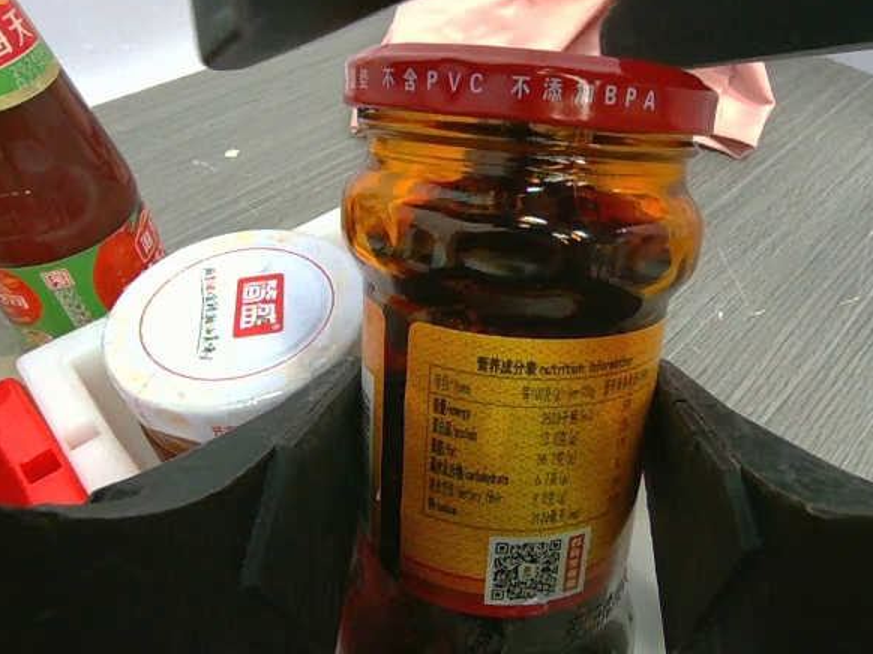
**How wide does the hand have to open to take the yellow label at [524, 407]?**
0.041 meters

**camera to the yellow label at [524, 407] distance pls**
0.099 meters

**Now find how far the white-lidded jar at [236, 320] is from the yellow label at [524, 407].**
0.085 meters

